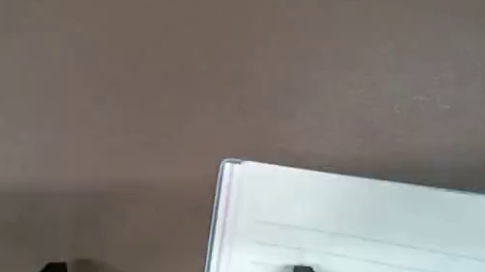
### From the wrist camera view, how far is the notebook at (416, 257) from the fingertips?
9.0 centimeters

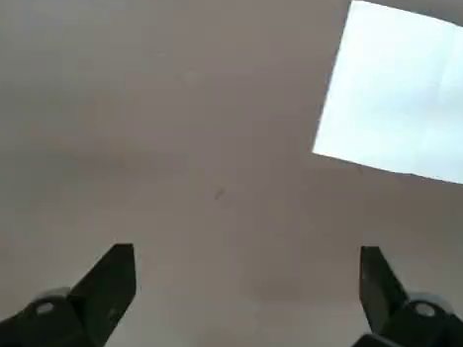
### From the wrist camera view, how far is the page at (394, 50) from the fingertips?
41.5 centimeters

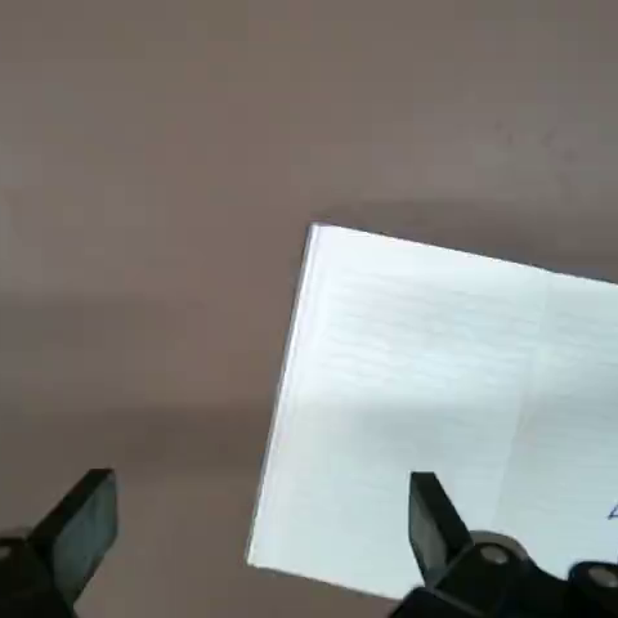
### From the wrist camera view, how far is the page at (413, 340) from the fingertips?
15.9 centimeters

